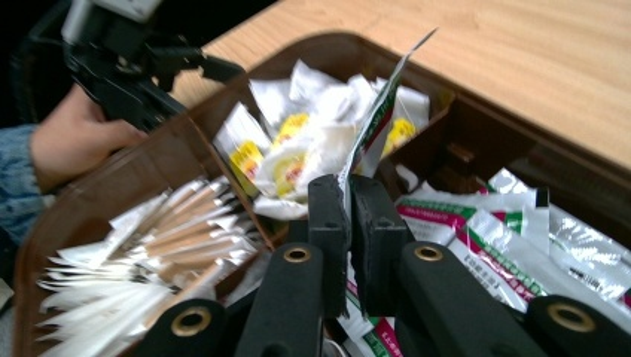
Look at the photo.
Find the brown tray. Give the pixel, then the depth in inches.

[223, 92], 9.1 inches

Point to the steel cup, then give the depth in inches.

I don't see any steel cup in this image.

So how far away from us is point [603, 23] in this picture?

9.8 inches

